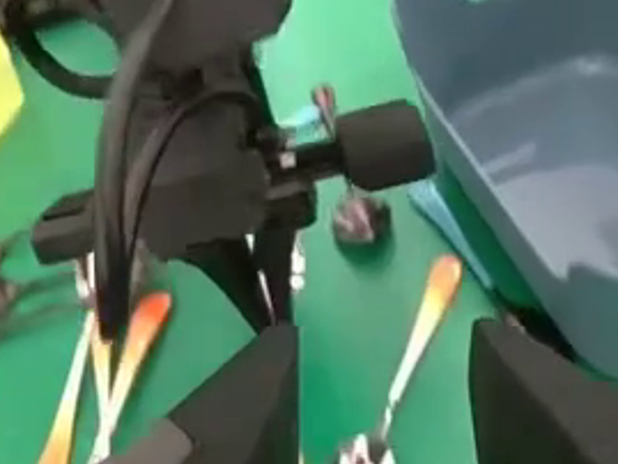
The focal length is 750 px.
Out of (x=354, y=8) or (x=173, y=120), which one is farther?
(x=354, y=8)

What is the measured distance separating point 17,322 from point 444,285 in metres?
0.279

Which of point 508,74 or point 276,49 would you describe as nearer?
point 508,74

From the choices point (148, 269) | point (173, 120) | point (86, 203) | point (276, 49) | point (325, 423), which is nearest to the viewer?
point (173, 120)

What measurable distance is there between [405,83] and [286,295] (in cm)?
25.6

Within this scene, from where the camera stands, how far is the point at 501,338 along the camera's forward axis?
99mm

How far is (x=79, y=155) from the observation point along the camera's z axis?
1.922ft

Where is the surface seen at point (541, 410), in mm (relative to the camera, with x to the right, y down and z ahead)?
(25, 19, 80)

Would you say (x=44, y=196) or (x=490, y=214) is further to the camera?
(x=44, y=196)

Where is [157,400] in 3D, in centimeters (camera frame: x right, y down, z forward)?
(-8.9, 9.9, 43.8)

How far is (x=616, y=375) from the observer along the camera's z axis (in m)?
0.381

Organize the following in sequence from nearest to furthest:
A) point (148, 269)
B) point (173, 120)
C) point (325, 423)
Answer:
point (173, 120) < point (325, 423) < point (148, 269)

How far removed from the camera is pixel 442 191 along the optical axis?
1.610ft

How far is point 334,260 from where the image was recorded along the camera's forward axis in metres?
0.479

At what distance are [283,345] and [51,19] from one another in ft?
2.284

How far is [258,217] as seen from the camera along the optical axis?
288 mm

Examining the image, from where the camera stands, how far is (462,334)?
0.431 m

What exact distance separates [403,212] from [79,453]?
24.8 centimetres

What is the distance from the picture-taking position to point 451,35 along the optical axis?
48.4 centimetres

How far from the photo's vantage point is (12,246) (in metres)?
0.537

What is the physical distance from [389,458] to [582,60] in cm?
31.6

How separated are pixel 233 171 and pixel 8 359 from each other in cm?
27.6

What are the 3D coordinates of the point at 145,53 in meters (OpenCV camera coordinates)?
(-0.053, -0.058, 0.240)
